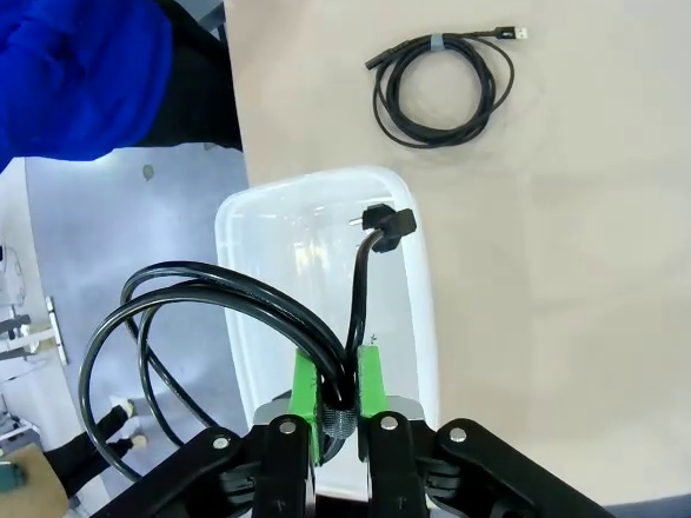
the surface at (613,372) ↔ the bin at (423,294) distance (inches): 10
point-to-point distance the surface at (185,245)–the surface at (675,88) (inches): 72
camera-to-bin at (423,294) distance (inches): 14
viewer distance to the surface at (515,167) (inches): 16
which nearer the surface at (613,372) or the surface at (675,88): surface at (675,88)
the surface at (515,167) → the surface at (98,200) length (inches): 90
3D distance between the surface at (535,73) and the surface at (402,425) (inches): 16
